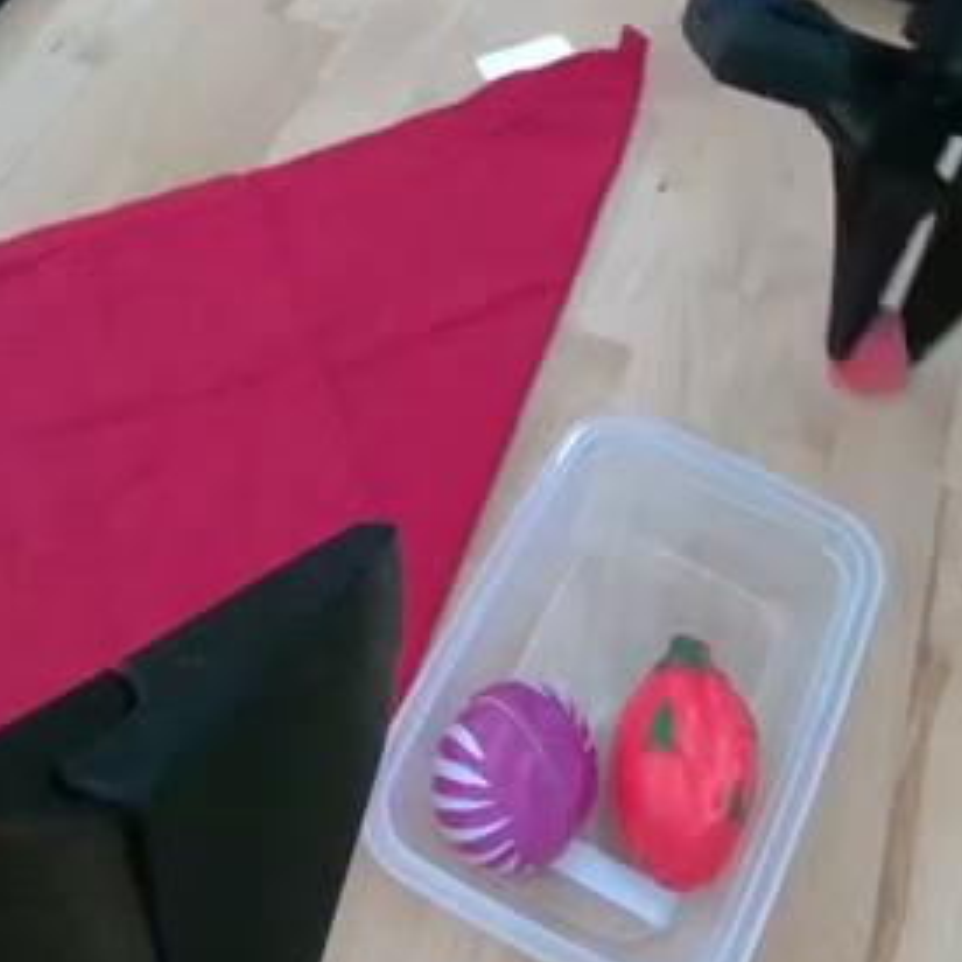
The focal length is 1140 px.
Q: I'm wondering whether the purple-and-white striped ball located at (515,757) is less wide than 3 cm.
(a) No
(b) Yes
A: a
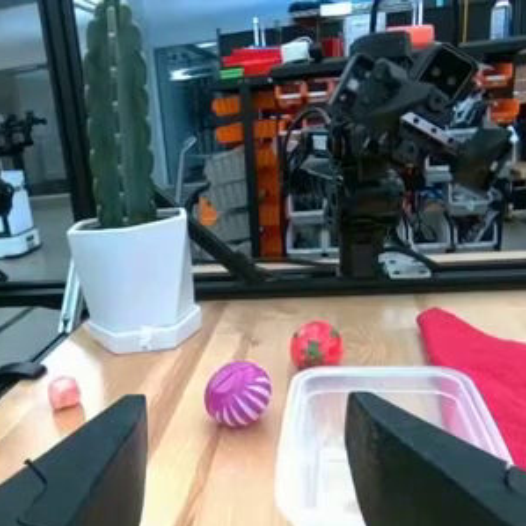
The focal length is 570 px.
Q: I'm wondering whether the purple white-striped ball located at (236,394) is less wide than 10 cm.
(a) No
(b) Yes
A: b
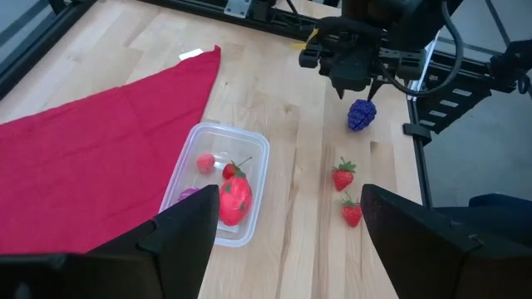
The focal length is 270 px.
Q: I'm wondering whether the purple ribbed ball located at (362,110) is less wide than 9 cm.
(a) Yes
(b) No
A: a
